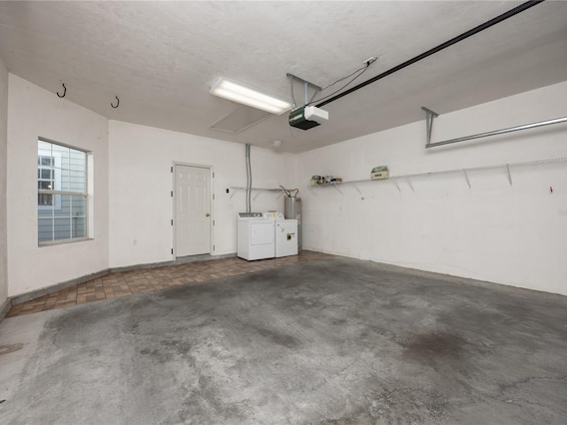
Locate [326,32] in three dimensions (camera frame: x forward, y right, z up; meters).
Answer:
(2.22, 0.40, 1.67)

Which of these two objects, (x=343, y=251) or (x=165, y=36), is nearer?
(x=165, y=36)

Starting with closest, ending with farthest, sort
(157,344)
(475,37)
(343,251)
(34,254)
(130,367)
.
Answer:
(130,367), (157,344), (475,37), (34,254), (343,251)

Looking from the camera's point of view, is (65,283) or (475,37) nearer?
(475,37)

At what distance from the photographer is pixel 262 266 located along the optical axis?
4.82m

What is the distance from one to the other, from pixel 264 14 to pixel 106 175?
3814 mm

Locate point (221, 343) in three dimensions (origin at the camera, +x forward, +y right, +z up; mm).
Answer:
(2017, -538, -1120)

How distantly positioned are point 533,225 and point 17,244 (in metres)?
6.80

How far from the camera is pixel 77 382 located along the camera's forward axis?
1519 mm

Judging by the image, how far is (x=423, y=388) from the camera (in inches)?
61.6

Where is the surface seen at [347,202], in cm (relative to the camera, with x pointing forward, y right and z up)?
(585, 154, 26)

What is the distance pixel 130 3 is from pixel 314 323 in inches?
127

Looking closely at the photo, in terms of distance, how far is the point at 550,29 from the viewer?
2.33 meters

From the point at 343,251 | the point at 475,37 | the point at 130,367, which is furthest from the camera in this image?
the point at 343,251

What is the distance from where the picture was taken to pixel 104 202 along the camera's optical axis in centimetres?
408

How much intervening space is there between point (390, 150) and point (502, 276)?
111 inches

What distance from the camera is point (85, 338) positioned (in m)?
2.04

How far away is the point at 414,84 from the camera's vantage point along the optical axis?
127 inches

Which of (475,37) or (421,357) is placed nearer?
(421,357)

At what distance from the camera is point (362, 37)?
2.30 meters

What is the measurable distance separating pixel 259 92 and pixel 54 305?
3.66 m

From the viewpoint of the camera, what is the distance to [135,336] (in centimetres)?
209

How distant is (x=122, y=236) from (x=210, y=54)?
357 centimetres
